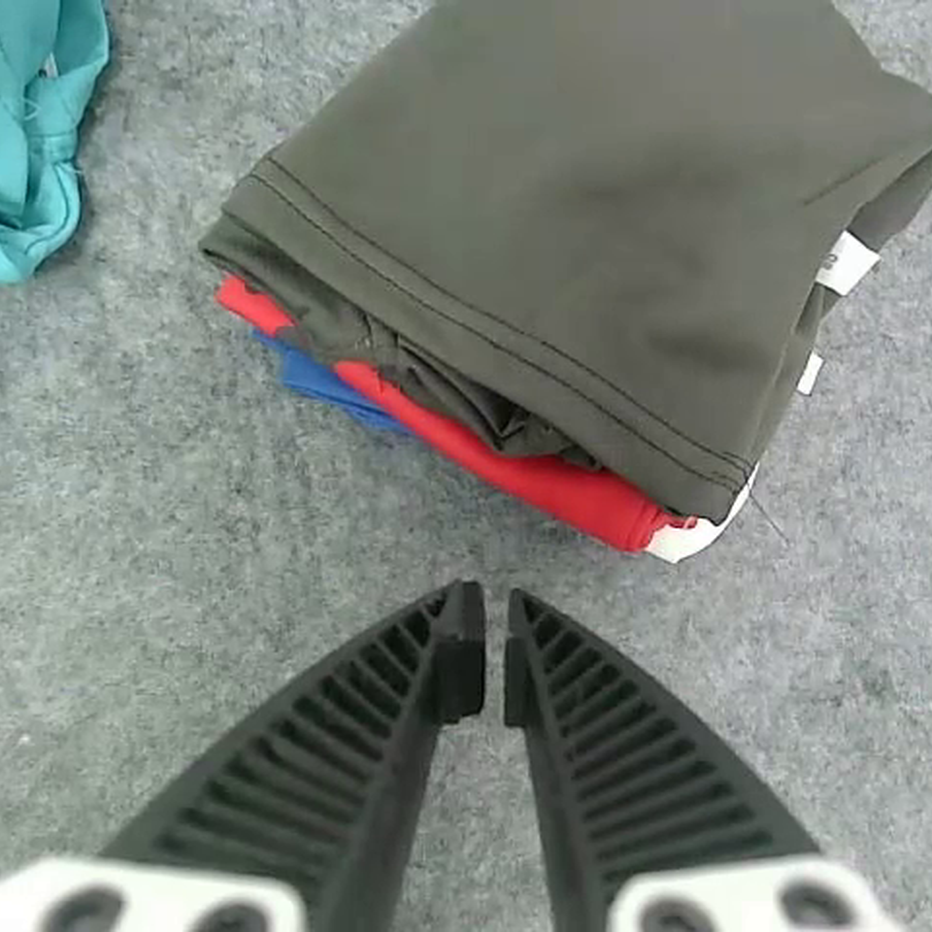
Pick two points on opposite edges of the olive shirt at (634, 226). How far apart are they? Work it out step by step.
True span ≈ 14.2 cm
Endpoints: (369, 64), (816, 337)
Span in the image = √((816 − 369)² + (337 − 64)²) = 524 px
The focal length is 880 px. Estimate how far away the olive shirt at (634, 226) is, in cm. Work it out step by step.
Distance = focal length × true span / span in the image = 880 × 14.2 / 524 = 23.8 cm
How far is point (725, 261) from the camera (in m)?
0.235
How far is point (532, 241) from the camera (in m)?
0.234
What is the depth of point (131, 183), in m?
0.272
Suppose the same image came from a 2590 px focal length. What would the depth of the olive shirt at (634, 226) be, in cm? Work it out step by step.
Distance = focal length × true span / span in the image = 2590 × 14.2 / 524 = 70.2 cm
